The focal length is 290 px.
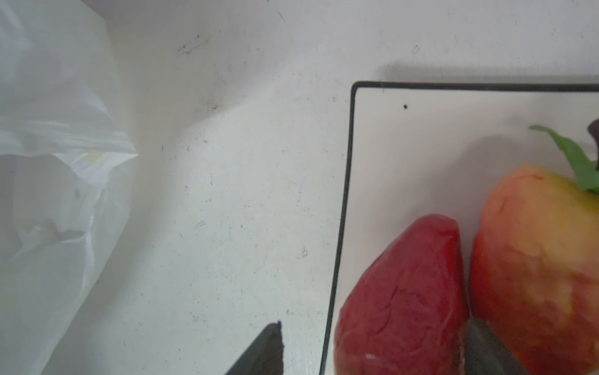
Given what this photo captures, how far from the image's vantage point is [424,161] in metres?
0.132

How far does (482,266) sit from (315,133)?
11.0 centimetres

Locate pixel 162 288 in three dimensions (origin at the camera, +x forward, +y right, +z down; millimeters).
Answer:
(237, -99, 69)

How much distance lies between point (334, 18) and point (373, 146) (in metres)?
0.082

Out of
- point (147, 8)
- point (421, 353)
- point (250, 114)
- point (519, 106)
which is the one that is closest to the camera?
point (421, 353)

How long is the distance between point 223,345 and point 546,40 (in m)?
0.242

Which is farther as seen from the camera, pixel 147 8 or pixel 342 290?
pixel 147 8

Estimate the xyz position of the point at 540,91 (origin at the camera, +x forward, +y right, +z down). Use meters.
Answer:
(0.110, 0.108, -0.040)

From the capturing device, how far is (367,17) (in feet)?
0.517

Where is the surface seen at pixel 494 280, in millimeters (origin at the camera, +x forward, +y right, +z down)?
(87, 64, 29)

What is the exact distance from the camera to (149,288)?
245mm

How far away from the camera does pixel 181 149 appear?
0.236m

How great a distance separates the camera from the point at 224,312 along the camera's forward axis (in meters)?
0.203

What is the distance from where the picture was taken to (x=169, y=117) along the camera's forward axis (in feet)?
0.811

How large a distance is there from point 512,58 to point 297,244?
0.145 meters

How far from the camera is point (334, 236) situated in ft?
0.528

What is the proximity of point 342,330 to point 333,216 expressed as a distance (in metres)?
0.075

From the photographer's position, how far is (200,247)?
219 mm

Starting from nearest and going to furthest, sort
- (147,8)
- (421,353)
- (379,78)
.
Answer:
(421,353) → (379,78) → (147,8)

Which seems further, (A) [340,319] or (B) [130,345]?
(B) [130,345]

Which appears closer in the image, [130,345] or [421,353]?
[421,353]

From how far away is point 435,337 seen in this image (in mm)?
79
